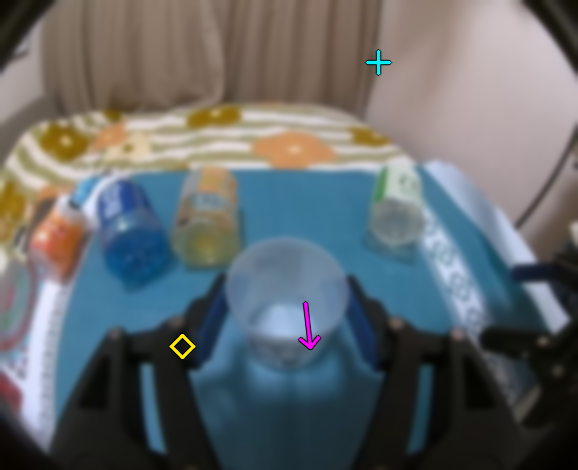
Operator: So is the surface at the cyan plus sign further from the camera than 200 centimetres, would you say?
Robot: no
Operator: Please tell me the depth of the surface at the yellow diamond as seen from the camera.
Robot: That's 6.3 centimetres.
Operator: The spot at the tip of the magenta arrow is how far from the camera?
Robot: Maybe 9.8 centimetres.
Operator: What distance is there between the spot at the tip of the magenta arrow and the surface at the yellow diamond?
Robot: Somewhere around 6.2 centimetres.
